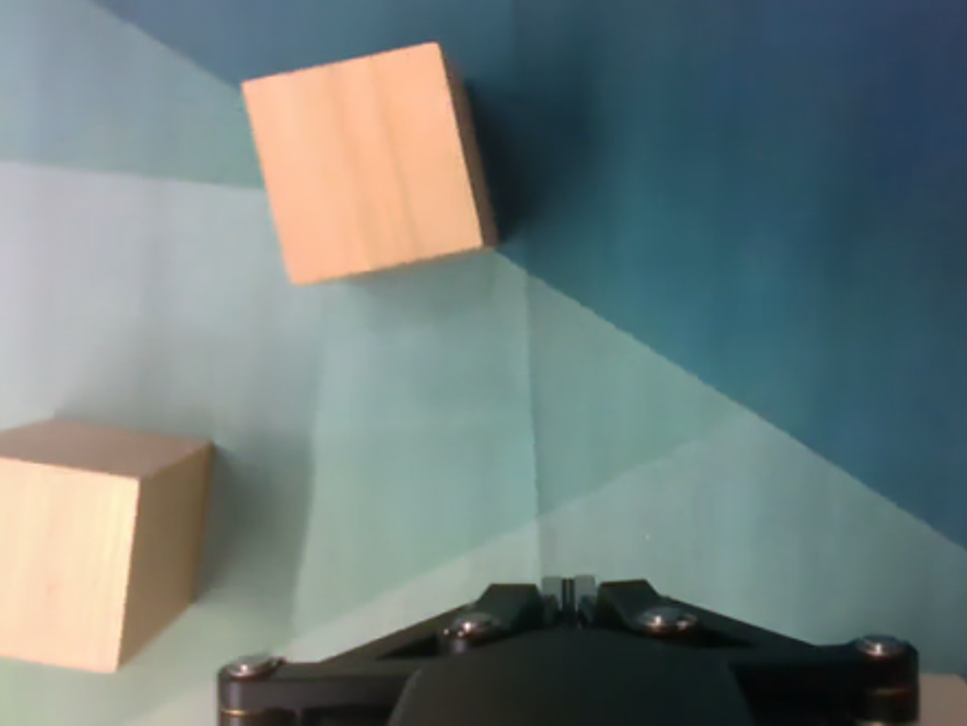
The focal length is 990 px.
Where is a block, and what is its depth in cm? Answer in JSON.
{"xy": [71, 497], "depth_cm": 29.3}
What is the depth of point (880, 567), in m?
0.357
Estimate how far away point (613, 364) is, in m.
0.350
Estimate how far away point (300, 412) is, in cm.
35.0
